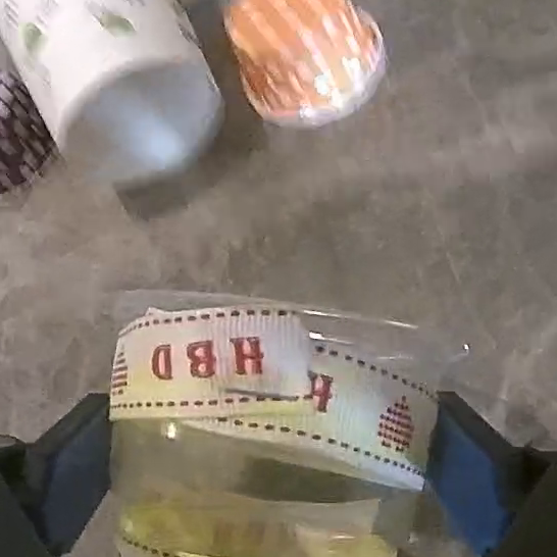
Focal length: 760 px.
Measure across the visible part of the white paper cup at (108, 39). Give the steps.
Actual size ≈ 5.6 cm
Edge pixels: (20, 74), (185, 10)
Apparent size = sqrt((185 - 20)^2 + (74 - 10)^2) = 177 px
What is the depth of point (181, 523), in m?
0.12
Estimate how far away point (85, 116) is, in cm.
21.5
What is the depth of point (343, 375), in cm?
12.0
